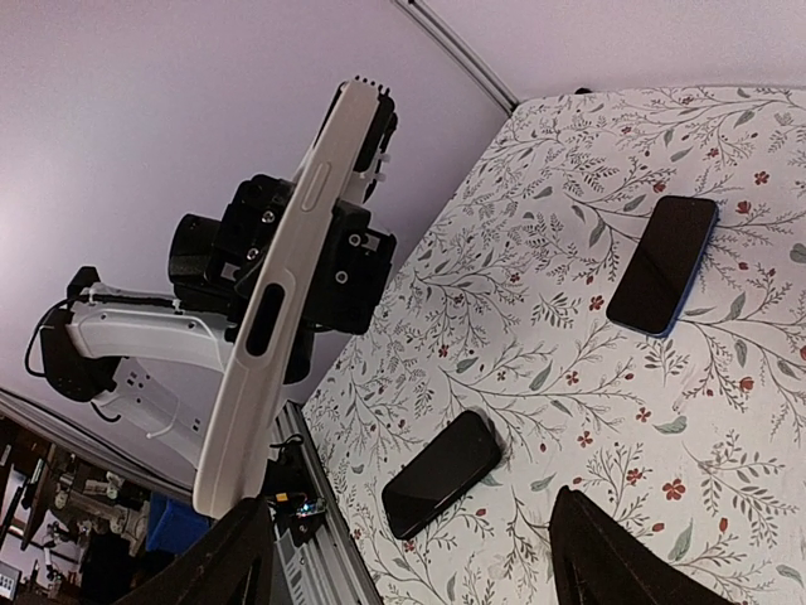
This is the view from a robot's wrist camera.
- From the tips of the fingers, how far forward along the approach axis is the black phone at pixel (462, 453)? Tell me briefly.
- Still 24.0 centimeters.
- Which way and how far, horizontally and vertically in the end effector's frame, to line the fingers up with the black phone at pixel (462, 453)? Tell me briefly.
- Shift 5.7 centimeters right and 22.1 centimeters down.
